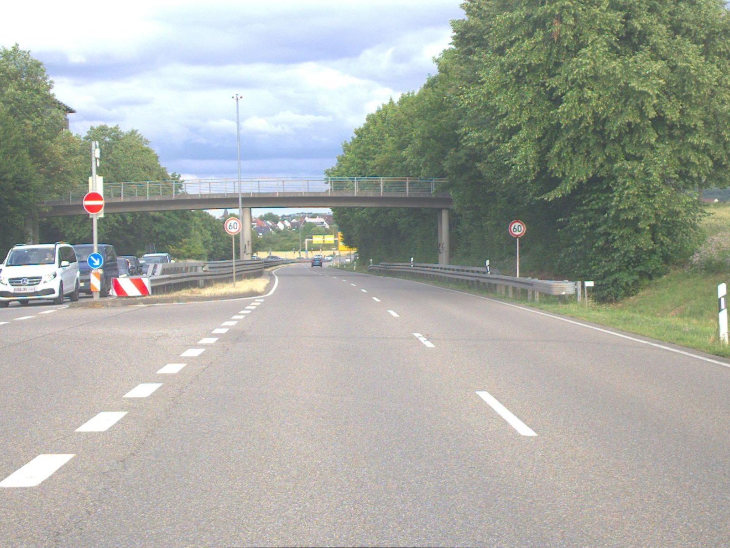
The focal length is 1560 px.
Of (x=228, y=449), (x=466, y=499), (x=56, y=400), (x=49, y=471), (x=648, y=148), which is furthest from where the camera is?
(x=648, y=148)

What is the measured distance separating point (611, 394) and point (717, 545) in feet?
28.6

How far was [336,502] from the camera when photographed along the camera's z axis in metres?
9.38

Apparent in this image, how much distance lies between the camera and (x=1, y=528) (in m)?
8.48

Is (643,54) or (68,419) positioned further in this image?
(643,54)

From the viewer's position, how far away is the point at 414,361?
21.3 meters

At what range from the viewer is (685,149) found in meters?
46.8

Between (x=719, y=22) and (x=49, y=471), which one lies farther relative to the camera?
(x=719, y=22)

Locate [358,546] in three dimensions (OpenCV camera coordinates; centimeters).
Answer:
(-3, 139, 802)

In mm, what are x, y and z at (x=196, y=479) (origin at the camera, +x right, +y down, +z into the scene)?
(-1114, 1353, 10344)

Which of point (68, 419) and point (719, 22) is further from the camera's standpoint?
point (719, 22)

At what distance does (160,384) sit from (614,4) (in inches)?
1290

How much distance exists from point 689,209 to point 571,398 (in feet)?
100

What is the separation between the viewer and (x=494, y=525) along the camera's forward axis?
8715 millimetres

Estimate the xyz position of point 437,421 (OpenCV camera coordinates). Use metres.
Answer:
(0.64, 1.31, 13.99)

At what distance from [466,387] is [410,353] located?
17.8 feet

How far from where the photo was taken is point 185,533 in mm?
8404

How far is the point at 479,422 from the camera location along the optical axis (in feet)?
46.4

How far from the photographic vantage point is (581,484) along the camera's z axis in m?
10.3

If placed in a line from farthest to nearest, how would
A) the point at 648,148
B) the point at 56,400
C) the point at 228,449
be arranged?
the point at 648,148 → the point at 56,400 → the point at 228,449

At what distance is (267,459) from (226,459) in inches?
12.7

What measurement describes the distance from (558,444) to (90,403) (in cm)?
523

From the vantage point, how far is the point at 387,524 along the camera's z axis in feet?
28.3
